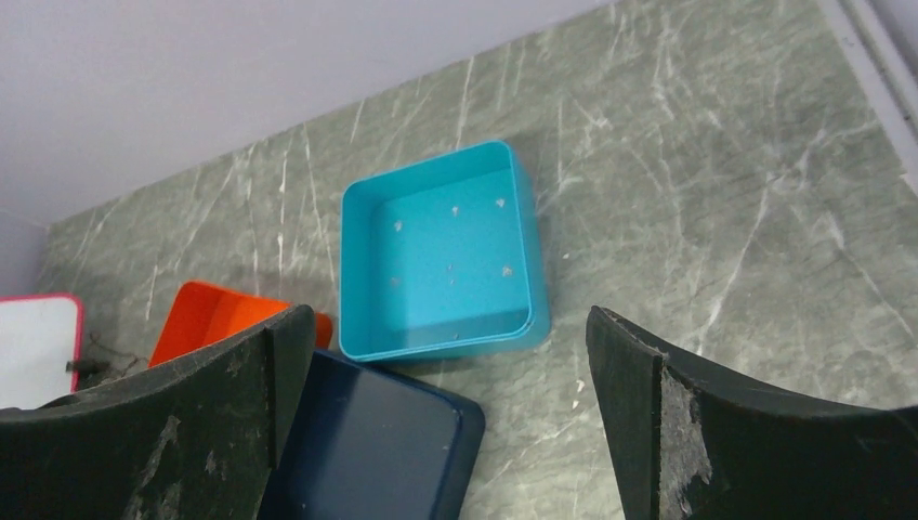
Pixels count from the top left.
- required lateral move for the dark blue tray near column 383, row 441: left
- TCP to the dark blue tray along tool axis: 2.8 in
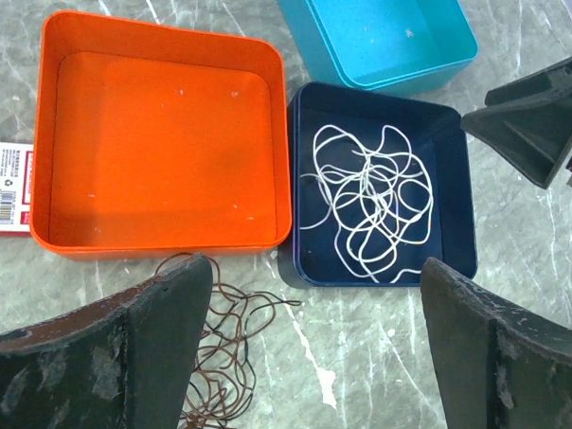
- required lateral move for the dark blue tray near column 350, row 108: right
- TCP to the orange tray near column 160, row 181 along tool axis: 6.6 in
